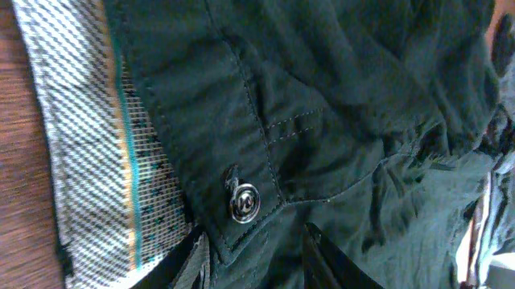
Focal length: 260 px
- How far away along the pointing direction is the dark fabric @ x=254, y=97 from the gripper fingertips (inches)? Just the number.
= 1.3
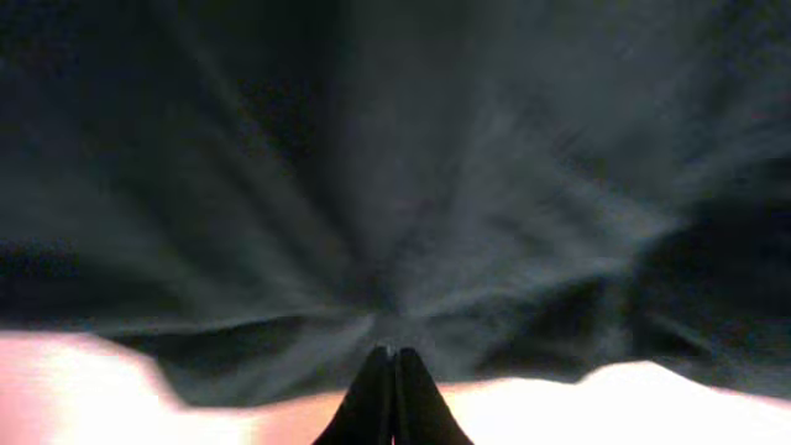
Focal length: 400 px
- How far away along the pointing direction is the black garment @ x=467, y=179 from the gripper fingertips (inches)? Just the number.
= 1.6
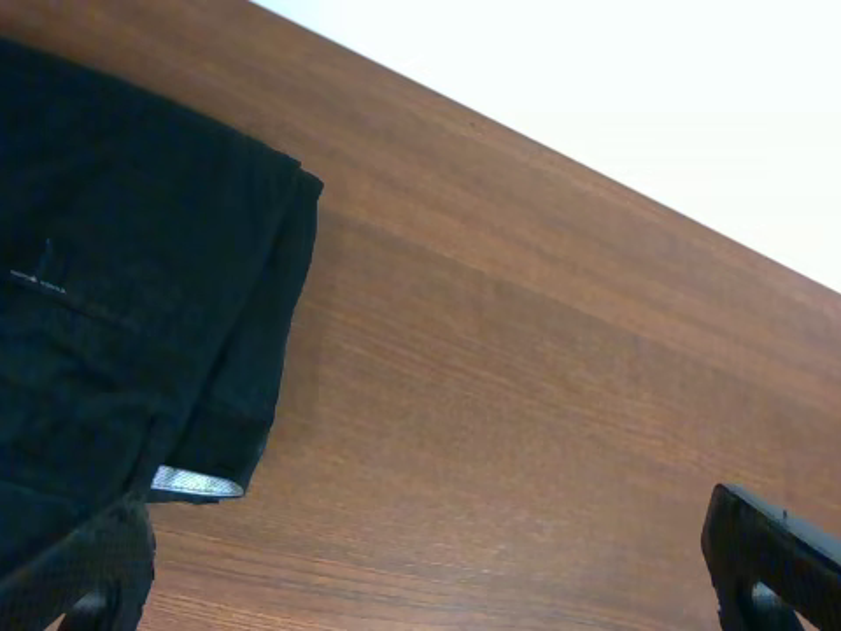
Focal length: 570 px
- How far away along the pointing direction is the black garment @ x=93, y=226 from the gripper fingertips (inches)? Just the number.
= 9.2
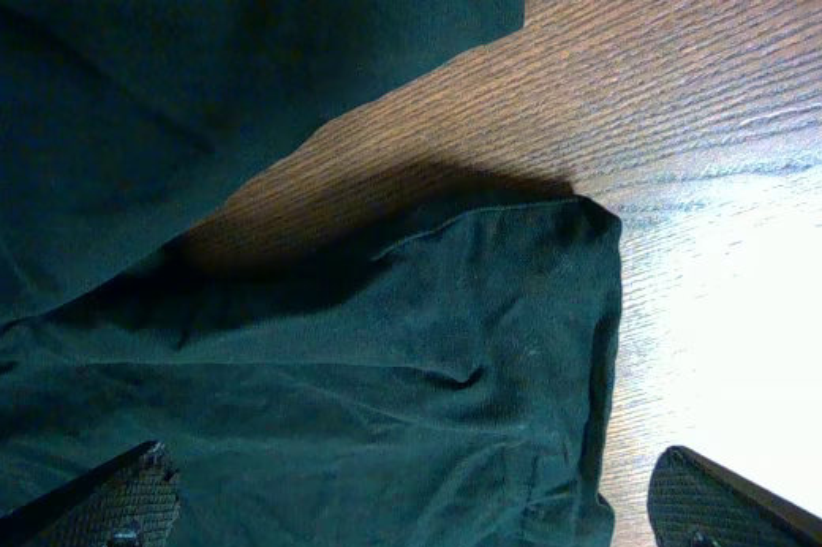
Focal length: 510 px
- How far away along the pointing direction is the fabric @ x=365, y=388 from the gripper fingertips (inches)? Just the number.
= 4.2
